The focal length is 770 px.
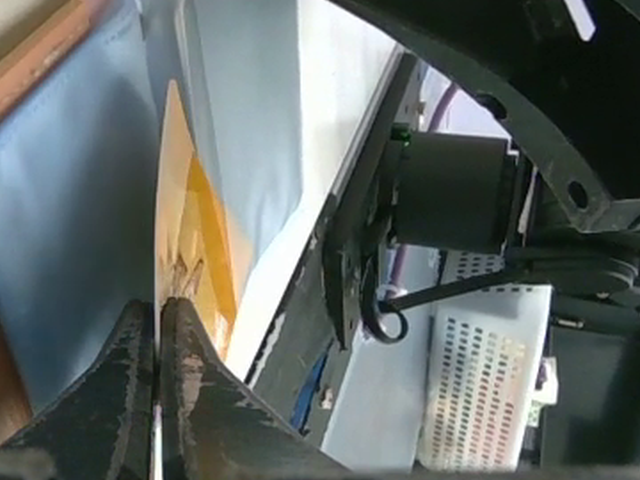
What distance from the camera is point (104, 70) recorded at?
0.433 feet

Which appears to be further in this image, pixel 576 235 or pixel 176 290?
pixel 576 235

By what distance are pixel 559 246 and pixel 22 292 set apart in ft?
1.021

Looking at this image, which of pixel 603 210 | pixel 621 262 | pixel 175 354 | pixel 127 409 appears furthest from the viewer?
pixel 621 262

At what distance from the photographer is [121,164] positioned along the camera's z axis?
0.467 ft

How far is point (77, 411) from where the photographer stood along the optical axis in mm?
86

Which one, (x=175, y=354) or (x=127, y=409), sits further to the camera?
(x=175, y=354)

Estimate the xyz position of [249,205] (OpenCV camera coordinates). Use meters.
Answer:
(-0.019, -0.009, 0.198)

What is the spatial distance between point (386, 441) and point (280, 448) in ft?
1.935

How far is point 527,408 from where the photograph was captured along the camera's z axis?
0.849 m

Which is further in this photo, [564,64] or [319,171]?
[319,171]

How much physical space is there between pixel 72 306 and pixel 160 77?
0.163 ft

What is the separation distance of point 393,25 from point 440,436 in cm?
78.8

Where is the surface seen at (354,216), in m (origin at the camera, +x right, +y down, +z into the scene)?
(0.014, -0.011, 0.366)

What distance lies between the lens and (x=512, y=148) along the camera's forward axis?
0.428 m

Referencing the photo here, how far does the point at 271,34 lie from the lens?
0.193 m

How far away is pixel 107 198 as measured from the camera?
0.138 meters

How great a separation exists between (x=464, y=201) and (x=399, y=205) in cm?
3.2

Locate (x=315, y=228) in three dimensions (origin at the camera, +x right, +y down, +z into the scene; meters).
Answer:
(-0.004, -0.005, 0.337)

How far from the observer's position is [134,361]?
104 millimetres

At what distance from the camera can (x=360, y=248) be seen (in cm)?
38.0

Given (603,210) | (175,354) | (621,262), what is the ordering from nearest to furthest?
(175,354)
(603,210)
(621,262)

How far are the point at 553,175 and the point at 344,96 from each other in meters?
0.154
